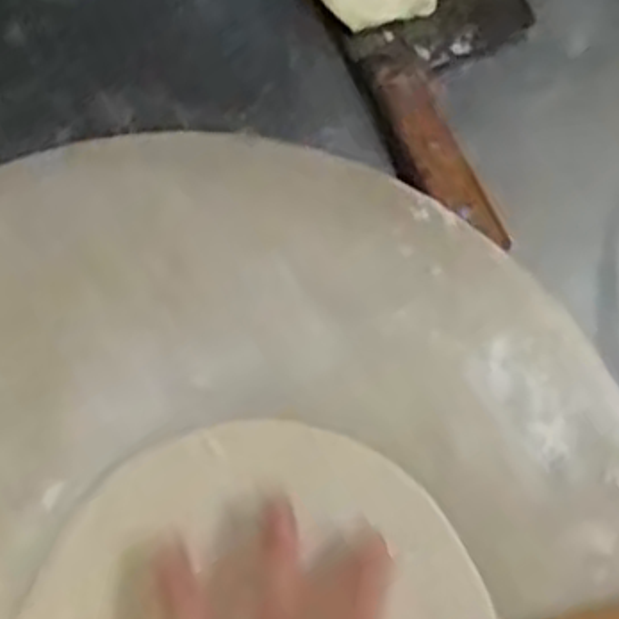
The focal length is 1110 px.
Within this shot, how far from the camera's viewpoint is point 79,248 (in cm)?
44.4

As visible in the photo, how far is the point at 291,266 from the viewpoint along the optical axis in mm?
442

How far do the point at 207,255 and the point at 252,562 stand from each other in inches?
4.95

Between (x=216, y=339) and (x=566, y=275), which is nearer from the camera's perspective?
(x=216, y=339)

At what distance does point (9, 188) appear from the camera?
17.64 inches

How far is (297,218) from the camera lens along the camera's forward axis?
0.45 meters

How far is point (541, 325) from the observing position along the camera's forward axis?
436 millimetres

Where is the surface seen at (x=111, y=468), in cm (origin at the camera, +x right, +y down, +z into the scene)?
(-7.5, 6.0, 41.9)

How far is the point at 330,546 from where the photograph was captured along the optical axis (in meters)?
0.39

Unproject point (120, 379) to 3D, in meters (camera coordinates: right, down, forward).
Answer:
(-0.074, 0.027, 0.430)

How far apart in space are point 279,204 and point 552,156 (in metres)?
0.23

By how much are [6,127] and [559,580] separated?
15.04 inches

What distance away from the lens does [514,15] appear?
0.62 metres

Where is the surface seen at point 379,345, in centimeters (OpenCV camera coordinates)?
(2.7, 1.4, 43.6)

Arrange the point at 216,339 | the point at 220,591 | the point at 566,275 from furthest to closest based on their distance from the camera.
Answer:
the point at 566,275
the point at 216,339
the point at 220,591

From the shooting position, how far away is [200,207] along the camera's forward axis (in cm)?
44.7

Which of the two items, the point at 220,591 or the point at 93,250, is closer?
the point at 220,591

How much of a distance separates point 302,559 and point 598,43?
36.5cm

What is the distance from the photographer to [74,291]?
1.441 ft

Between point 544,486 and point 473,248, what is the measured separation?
0.320 ft

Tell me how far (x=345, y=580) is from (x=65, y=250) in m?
0.17

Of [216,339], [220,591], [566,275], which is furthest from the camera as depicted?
[566,275]

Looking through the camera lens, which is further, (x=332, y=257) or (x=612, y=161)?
(x=612, y=161)
